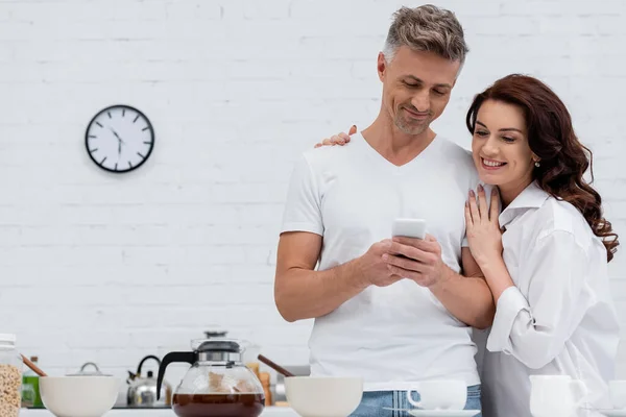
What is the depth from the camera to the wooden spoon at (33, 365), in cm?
249.6
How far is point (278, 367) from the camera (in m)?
2.76
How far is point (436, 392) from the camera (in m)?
2.38
